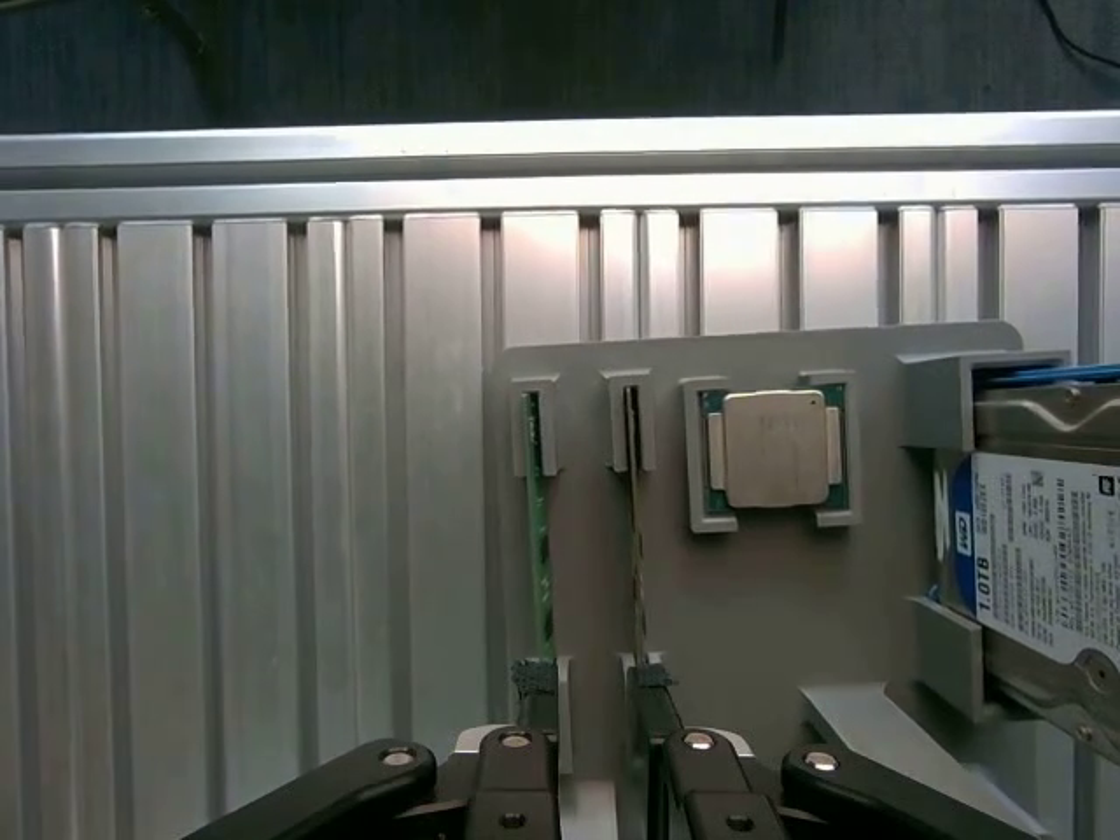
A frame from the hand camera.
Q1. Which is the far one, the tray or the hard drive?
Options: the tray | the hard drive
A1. the tray

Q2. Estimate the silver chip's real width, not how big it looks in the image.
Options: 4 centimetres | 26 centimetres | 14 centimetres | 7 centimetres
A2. 4 centimetres

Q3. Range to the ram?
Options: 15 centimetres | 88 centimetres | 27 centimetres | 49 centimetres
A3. 27 centimetres

